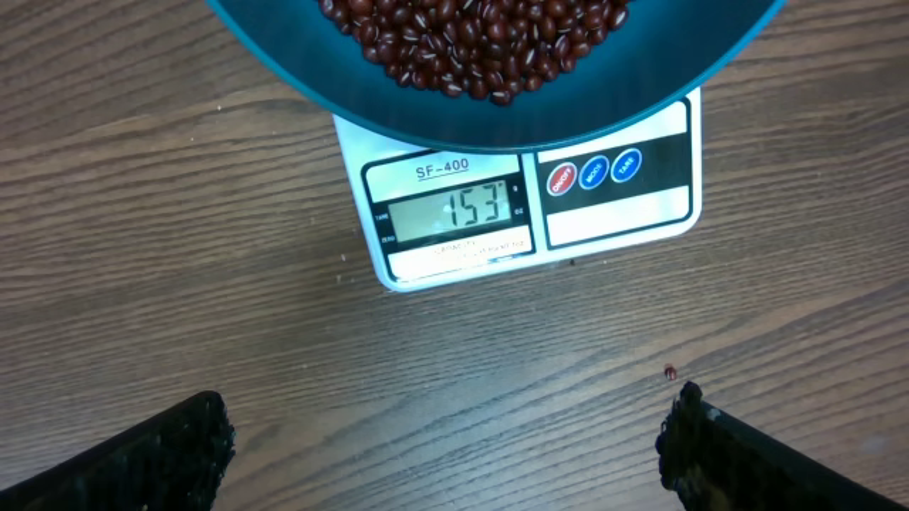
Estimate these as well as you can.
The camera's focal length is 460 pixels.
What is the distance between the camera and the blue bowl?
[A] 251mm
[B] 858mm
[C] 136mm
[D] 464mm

C

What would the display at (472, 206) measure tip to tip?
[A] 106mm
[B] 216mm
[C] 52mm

C

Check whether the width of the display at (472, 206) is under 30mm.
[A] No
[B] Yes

B

